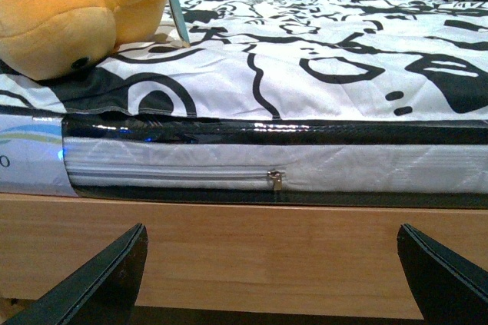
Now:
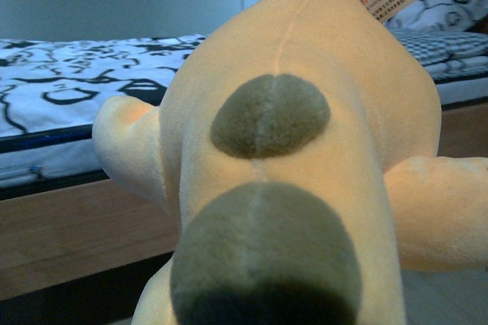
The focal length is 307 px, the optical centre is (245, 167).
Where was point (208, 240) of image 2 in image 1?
out of view
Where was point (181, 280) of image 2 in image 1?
out of view
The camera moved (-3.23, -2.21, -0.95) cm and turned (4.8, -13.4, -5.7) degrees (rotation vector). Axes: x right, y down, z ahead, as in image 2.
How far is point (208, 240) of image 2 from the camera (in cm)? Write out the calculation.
In image 1: out of view, so can't triangulate
Depth ≈ 7.4 cm
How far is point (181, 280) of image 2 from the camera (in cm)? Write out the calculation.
In image 1: out of view, so can't triangulate
Depth ≈ 7.4 cm
